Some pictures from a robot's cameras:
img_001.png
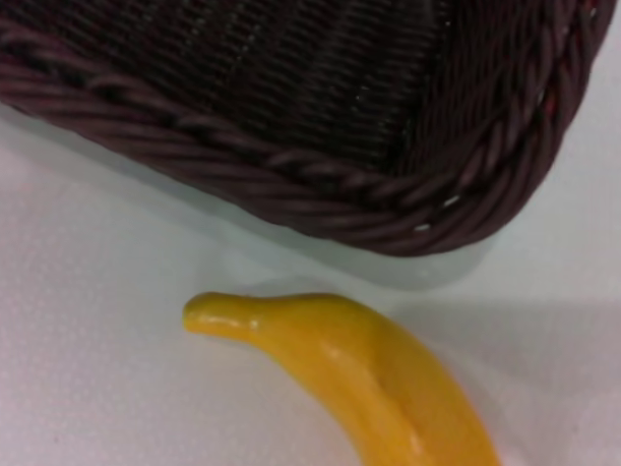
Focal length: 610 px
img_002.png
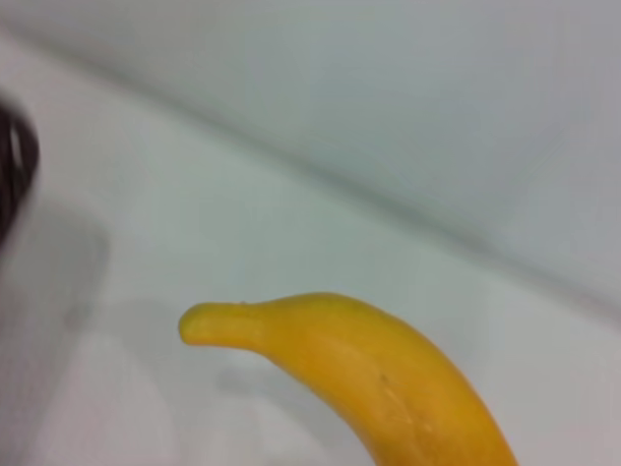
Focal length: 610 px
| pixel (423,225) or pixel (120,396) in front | Pixel (120,396) |
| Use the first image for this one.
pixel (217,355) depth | 8 in |
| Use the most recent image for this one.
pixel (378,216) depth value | 16 in |
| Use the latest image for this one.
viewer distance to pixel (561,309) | 15 in |
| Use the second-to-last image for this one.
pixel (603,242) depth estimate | 10 in |
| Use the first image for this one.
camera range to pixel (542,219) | 10 in |
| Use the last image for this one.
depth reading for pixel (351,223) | 15 in |
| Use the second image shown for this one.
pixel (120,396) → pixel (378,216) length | 8 in |
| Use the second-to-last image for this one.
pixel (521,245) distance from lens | 10 in |
